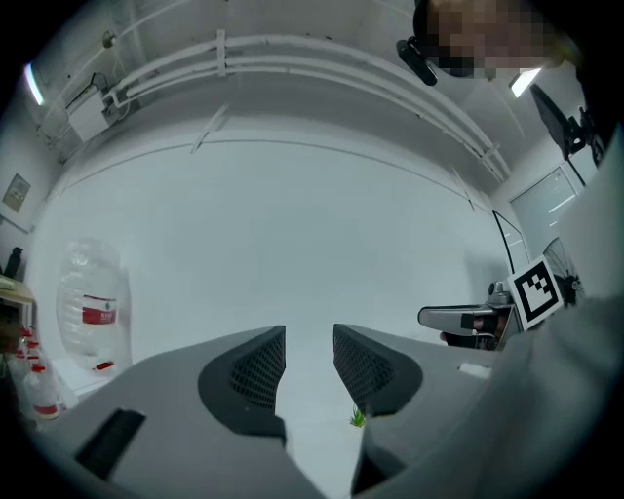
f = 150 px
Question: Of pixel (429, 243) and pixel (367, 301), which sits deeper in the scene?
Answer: Pixel (429, 243).

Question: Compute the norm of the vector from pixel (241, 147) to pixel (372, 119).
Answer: 1547 mm.

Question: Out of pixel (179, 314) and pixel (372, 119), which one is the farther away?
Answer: Pixel (372, 119).

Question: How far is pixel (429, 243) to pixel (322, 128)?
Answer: 1184 mm.

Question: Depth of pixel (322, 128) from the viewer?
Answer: 1023 mm.

